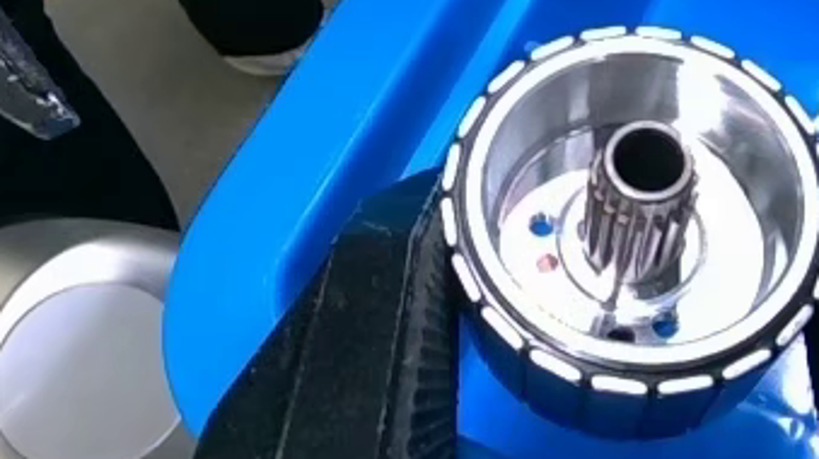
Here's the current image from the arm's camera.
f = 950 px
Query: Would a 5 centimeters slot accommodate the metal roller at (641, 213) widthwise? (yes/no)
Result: Yes
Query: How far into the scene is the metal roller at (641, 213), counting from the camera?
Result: 8.1 centimeters
